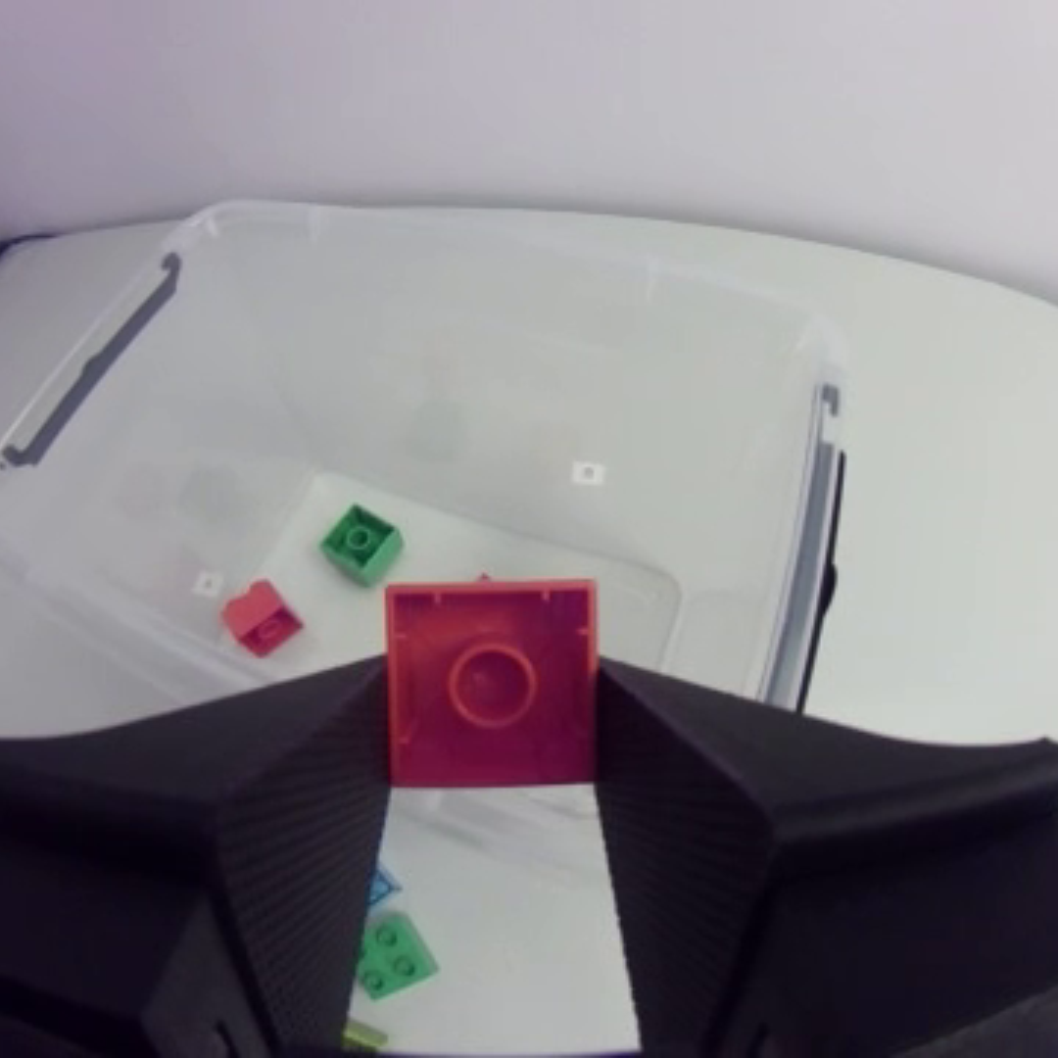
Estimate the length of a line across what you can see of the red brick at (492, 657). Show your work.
True size ≈ 3.2 cm
Edge pixels: (492, 583), (492, 786)
Size in pixels = 786 - 583 = 203 px
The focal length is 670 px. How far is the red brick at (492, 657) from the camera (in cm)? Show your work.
Depth = focal length × true size / size in pixels = 670 × 3.2 / 203 = 10.6 cm
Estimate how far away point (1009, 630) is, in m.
0.301
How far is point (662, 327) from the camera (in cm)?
22.9
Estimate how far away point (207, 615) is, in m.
0.345
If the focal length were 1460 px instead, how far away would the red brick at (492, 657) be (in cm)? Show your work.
Depth = focal length × true size / size in pixels = 1460 × 3.2 / 203 = 23.0 cm
